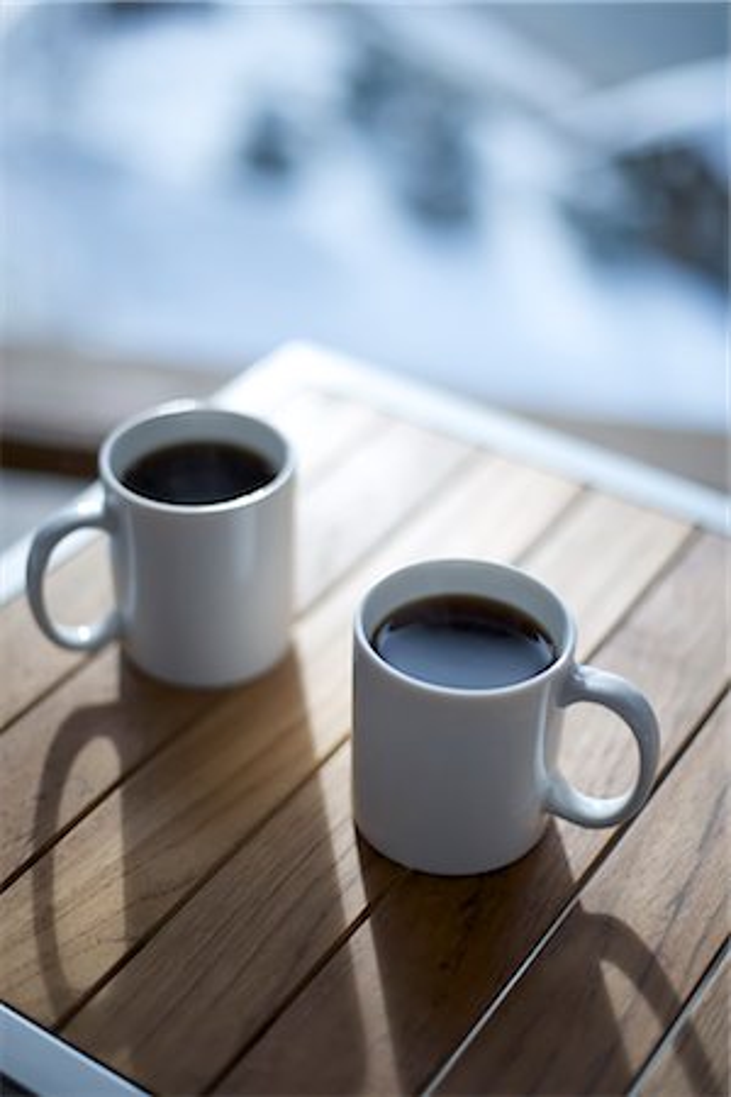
> What depth does the camera see the black coffee at x=464, y=642 at? No need to be exact.
It's roughly 0.97 metres from the lens.
> how long the mug rim at x=461, y=688 in real life
No need to be exact.
My estimate is 0.08 metres.
> wondering how long the black coffee at x=464, y=642 is
No need to be exact.
I'd say 0.07 metres.
